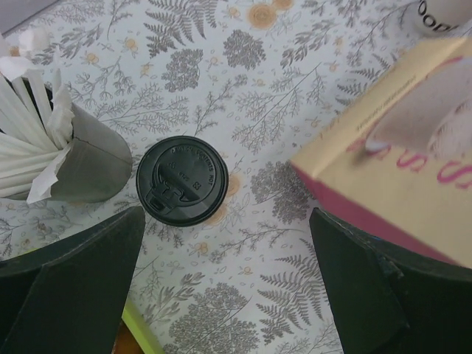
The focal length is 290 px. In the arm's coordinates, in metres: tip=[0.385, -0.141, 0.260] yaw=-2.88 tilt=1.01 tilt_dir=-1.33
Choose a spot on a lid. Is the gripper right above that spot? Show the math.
Lid: pixel (182, 178)
Where the gripper would land: (223, 216)
Error right in the picture ≈ -0.040 m
Error up in the picture ≈ 0.035 m
Picture right, in the arm's axes = (cos(yaw), sin(yaw)) = (cos(-2.88), sin(-2.88)) = (-0.966, -0.259)
Picture up, in the arm's axes = (-sin(yaw), cos(yaw)) = (0.259, -0.966)
Move = error right × picture right + error up × picture up = -0.040 × (-0.966, -0.259) + 0.035 × (0.259, -0.966) = (0.048, -0.023) m
Goal = tip + move = (0.385, -0.141) + (0.048, -0.023) = (0.433, -0.164) m
Length of the move = √(0.048² + (-0.023)²) = 0.053 m
Lined up (within 0.02 m)? 0.053 ≥ 0.02, so no
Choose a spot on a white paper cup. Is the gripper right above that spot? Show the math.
White paper cup: pixel (436, 16)
Where the gripper would land: (223, 216)
Error right in the picture ≈ 0.285 m
Error up in the picture ≈ 0.268 m
Picture right, in the arm's axes = (cos(yaw), sin(yaw)) = (cos(-2.88), sin(-2.88)) = (-0.966, -0.259)
Picture up, in the arm's axes = (-sin(yaw), cos(yaw)) = (0.259, -0.966)
Move = error right × picture right + error up × picture up = 0.285 × (-0.966, -0.259) + 0.268 × (0.259, -0.966) = (-0.206, -0.333) m
Goal = tip + move = (0.385, -0.141) + (-0.206, -0.333) = (0.179, -0.474) m
Length of the move = √((-0.206)² + (-0.333)²) = 0.392 m
Lined up (within 0.02 m)? 0.392 ≥ 0.02, so no
